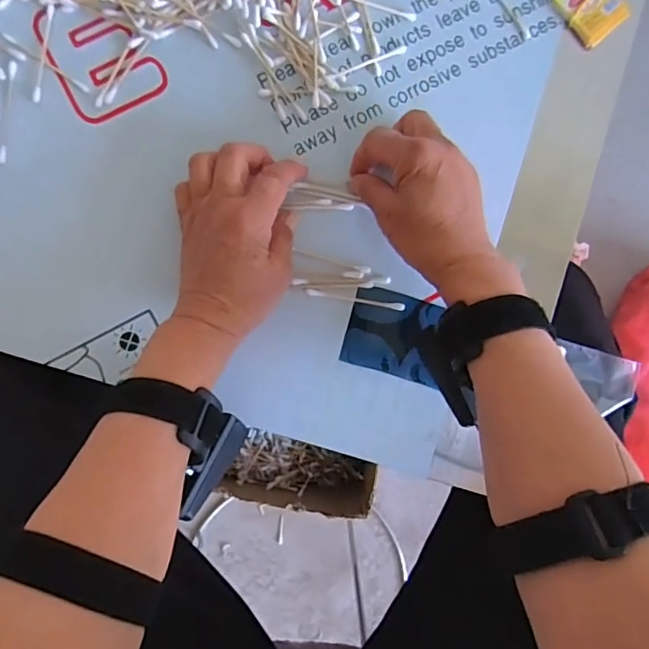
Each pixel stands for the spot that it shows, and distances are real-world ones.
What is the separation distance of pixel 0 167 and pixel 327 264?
0.799ft

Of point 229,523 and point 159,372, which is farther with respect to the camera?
point 229,523

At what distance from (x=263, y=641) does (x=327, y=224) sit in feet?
1.06

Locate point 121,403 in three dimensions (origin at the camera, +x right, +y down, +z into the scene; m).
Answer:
(-0.118, 0.046, 0.317)

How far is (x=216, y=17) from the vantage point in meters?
0.39

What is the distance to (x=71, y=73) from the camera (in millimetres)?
387

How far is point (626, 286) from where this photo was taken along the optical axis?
86.1 centimetres

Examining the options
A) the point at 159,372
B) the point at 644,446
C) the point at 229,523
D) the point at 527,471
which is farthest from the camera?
the point at 229,523

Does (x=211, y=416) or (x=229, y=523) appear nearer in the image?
(x=211, y=416)

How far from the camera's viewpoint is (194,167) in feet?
1.15

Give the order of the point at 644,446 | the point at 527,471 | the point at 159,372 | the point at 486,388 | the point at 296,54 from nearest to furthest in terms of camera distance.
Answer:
the point at 527,471 < the point at 486,388 < the point at 159,372 < the point at 296,54 < the point at 644,446

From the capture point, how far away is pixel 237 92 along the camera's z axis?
390 millimetres

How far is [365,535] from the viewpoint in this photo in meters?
0.85

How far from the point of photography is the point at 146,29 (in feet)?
1.25

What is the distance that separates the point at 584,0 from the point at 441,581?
45.5 centimetres

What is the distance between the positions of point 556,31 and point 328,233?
23.4 centimetres

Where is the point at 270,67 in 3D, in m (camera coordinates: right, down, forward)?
(-0.040, -0.188, 0.385)

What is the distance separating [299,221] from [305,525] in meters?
0.61

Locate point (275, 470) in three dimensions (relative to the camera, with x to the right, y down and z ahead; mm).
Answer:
(-68, 203, 755)

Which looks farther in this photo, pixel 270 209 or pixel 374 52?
pixel 374 52

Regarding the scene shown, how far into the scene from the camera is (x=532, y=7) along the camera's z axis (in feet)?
1.29

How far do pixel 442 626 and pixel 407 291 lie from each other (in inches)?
9.91

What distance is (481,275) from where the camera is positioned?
307 mm
